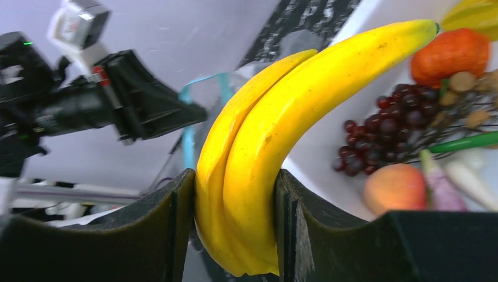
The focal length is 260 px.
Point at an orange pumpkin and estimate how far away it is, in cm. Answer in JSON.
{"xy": [457, 53], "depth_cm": 28.2}
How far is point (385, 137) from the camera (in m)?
0.334
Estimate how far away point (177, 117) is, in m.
0.324
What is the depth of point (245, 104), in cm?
12.6
